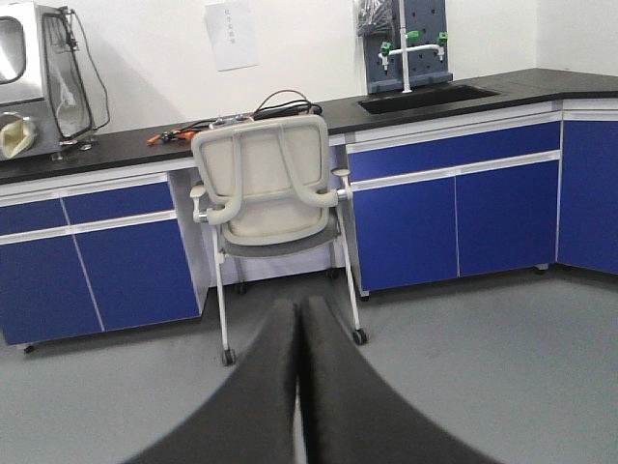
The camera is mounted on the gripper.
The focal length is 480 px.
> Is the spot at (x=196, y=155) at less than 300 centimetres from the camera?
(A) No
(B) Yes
(B)
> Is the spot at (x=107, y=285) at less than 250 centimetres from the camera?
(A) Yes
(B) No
(A)
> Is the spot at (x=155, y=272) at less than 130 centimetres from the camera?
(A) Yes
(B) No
(B)
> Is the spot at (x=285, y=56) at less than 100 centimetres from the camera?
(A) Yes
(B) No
(B)
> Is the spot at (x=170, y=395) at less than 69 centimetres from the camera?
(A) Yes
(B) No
(B)
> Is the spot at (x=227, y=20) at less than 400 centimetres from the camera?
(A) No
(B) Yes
(B)
